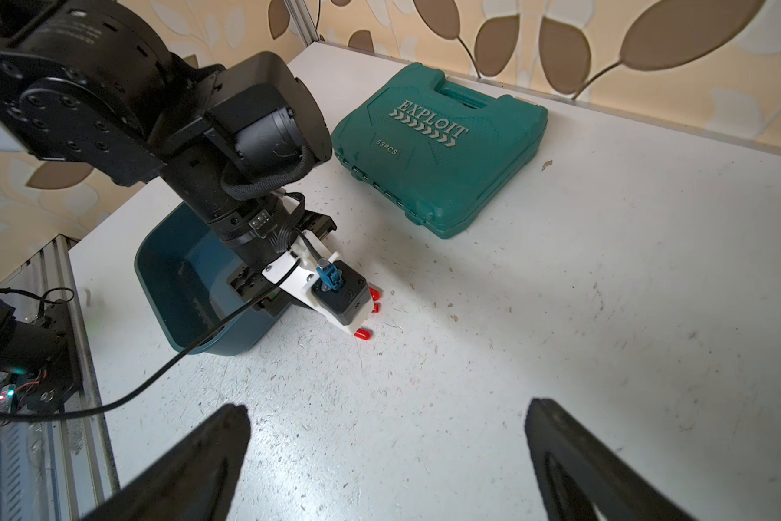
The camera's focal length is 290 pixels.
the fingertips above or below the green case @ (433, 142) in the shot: Below.
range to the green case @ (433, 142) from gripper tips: 33.4 cm.
